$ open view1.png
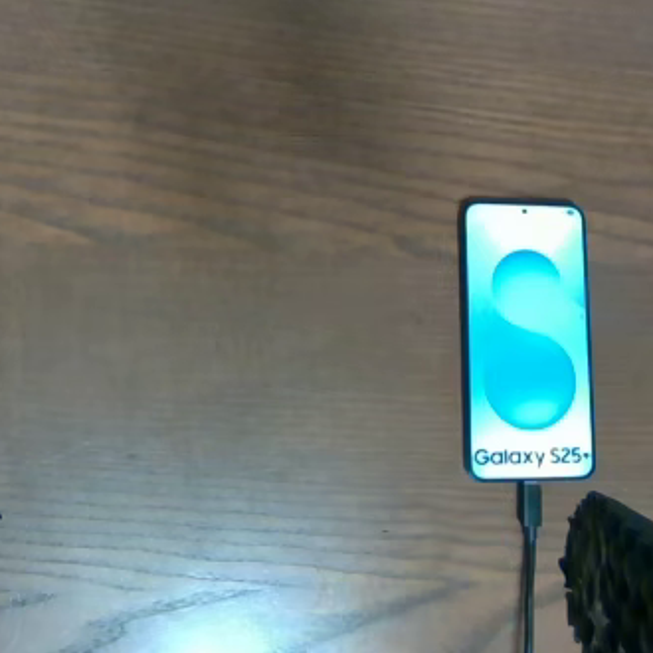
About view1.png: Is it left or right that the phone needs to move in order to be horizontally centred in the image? left
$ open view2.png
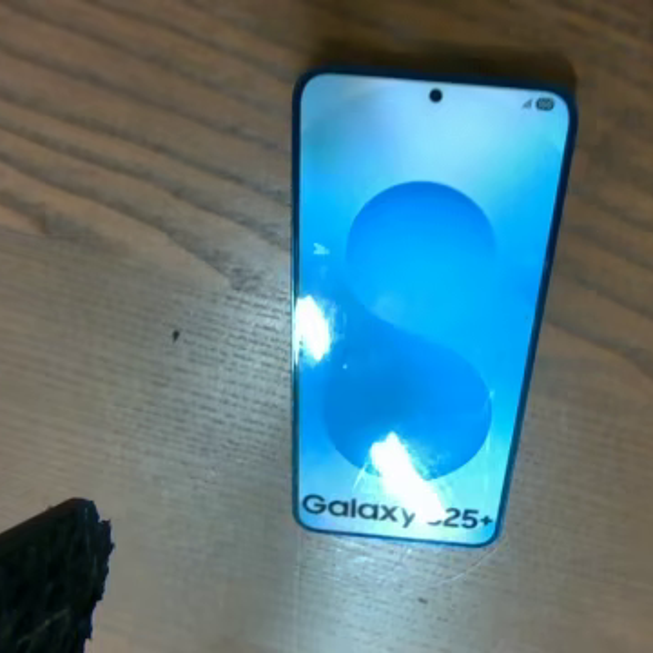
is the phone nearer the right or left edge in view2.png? right
